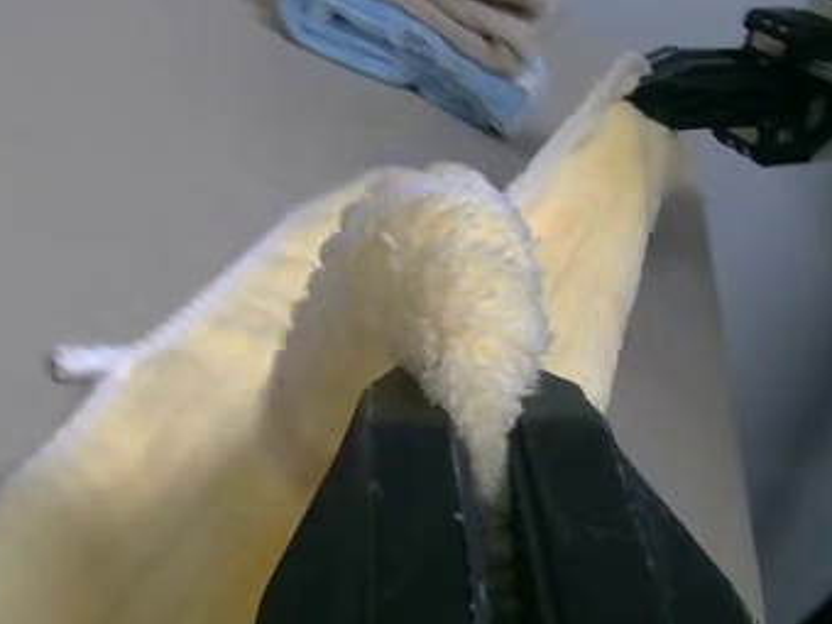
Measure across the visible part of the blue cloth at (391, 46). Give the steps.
Actual span: about 15.9 cm
Edges: (277, 2), (532, 102)
Span in pixels = sqrt((532 - 277)^2 + (102 - 2)^2) = 274 px
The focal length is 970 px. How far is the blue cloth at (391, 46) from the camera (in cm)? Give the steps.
Depth = focal length * actual span / span in pixels = 970 * 15.9 / 274 = 56.3 cm
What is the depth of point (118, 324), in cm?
30.0
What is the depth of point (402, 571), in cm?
6.3
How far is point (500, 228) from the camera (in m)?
0.093
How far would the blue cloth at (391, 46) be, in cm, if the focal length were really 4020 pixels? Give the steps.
Depth = focal length * actual span / span in pixels = 4020 * 15.9 / 274 = 233.3 cm
